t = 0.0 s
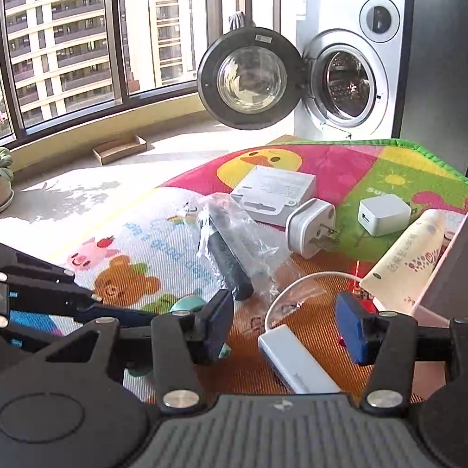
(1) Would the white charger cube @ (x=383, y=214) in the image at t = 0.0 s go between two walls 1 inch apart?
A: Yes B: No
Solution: B
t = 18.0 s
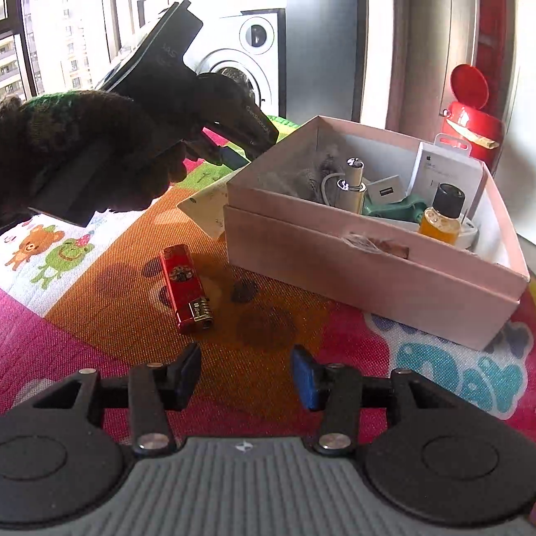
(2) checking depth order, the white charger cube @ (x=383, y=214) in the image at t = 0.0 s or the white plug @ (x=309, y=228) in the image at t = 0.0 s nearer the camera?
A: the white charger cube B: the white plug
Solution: B
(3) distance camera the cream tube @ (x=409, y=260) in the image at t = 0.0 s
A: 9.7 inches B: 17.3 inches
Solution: A
